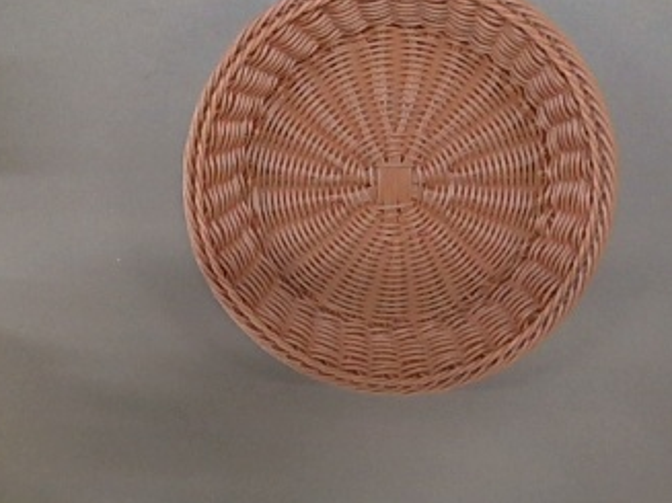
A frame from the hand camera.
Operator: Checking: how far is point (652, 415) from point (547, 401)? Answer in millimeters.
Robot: Roughly 84 millimeters.
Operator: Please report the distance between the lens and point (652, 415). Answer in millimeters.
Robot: Roughly 625 millimeters.
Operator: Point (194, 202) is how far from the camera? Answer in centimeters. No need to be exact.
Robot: Roughly 55 centimeters.
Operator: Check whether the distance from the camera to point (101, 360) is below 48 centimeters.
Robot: Nope.
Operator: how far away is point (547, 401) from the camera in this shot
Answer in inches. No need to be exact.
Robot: Roughly 25 inches.
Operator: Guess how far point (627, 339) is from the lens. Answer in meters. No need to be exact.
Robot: Roughly 0.61 meters.
